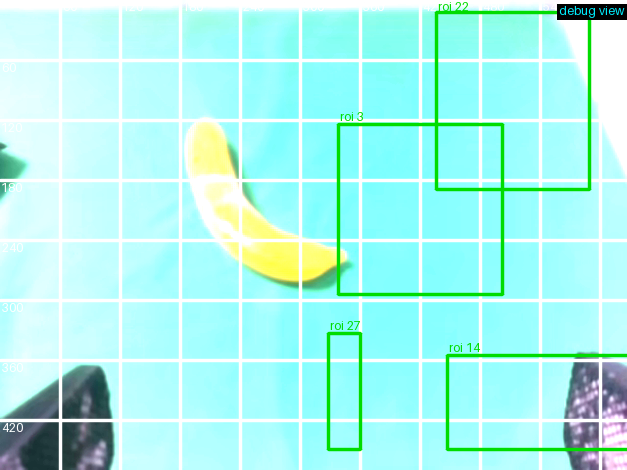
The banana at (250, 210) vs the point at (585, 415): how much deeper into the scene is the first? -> 0.361m
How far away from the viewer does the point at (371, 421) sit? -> 0.401m
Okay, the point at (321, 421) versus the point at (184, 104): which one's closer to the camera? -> the point at (321, 421)
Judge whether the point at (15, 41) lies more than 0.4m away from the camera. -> yes
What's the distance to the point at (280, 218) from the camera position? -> 0.498m
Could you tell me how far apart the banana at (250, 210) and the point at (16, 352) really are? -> 0.192m
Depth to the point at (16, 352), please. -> 0.415m
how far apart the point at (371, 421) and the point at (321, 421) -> 0.034m
